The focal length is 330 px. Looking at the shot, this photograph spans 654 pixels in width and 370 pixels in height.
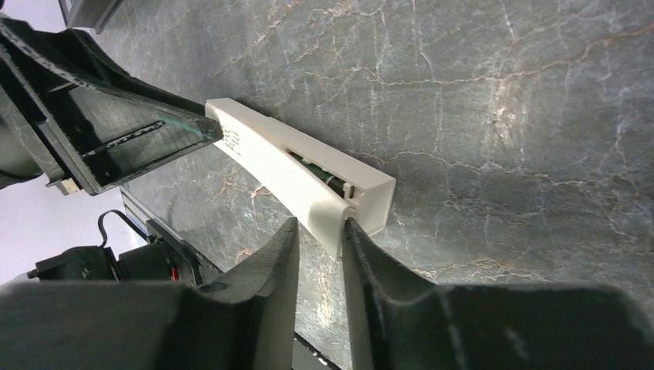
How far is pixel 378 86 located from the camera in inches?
5.89

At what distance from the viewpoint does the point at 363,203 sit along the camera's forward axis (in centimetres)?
14.2

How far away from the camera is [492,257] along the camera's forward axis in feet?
0.425

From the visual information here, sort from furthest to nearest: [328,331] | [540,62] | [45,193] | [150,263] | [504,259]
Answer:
[45,193] → [150,263] → [328,331] → [504,259] → [540,62]

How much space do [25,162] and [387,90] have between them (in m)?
0.224

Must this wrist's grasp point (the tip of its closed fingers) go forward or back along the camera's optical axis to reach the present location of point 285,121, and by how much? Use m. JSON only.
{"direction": "forward", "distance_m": 0.058}

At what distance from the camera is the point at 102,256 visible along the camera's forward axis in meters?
0.423

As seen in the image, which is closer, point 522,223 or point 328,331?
point 522,223

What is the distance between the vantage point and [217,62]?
0.255 meters

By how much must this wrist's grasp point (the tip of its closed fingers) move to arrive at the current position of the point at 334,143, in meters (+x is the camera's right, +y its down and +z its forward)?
(0.006, -0.040, 0.031)

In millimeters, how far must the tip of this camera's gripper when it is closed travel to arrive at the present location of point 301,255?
90

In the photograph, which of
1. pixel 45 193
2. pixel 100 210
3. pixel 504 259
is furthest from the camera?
pixel 100 210

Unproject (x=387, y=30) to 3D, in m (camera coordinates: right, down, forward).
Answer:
(0.026, -0.065, 0.139)

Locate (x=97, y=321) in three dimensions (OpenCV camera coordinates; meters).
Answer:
(-0.022, 0.013, 0.032)

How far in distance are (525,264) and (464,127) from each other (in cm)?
5.5

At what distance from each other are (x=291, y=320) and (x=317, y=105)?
0.115m

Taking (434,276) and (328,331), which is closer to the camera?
(434,276)

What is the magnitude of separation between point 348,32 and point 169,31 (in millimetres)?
230

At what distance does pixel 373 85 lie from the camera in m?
0.151

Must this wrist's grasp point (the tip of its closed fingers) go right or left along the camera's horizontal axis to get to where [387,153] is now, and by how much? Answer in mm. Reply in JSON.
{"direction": "right", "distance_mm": 31}

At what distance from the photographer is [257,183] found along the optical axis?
0.835 ft

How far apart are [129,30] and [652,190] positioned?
48.0 centimetres

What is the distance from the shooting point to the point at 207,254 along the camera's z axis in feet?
1.262

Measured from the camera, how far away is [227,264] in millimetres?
345

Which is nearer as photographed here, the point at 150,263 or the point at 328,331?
the point at 328,331

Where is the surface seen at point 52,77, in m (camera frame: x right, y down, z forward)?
(-0.153, -0.061, 0.185)

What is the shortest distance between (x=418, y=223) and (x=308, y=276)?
4.21 inches
